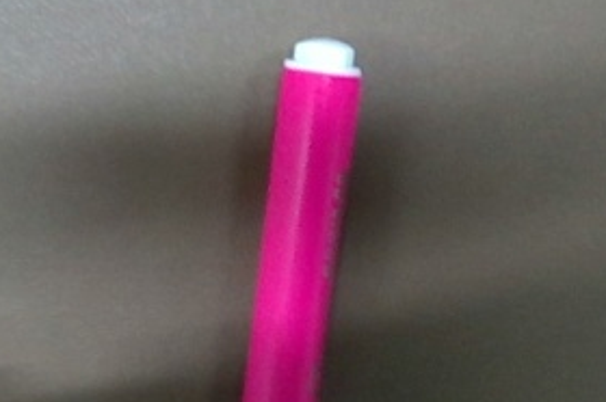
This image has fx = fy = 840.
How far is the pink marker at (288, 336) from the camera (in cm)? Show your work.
Physical span ≈ 1.3 cm
Opposite edges: (252, 332), (323, 340)
Span in the image = √((323 - 252)² + (340 - 332)²) = 71 px
Depth = focal length × physical span / span in the image = 840 × 1.3 / 71 = 15.4 cm
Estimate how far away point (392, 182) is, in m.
0.16
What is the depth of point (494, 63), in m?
0.16
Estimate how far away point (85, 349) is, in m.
0.16
